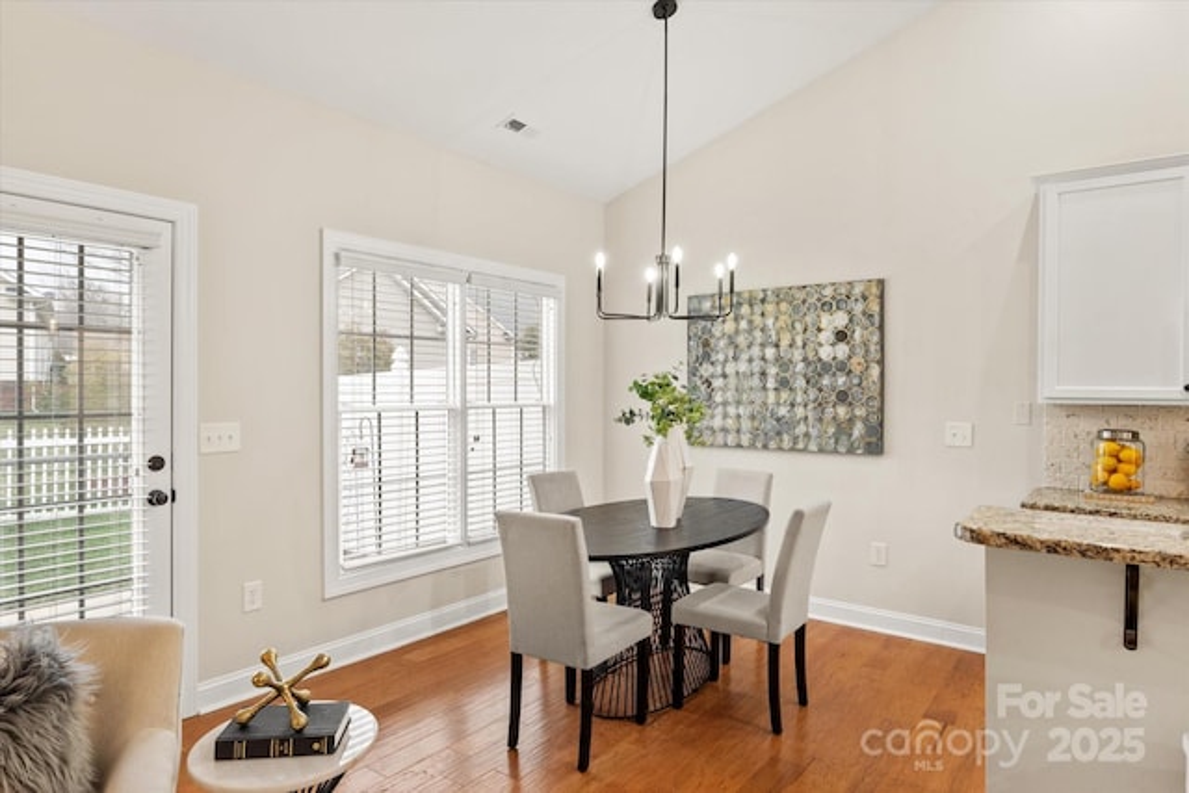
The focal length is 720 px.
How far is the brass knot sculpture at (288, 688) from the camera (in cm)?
175.3
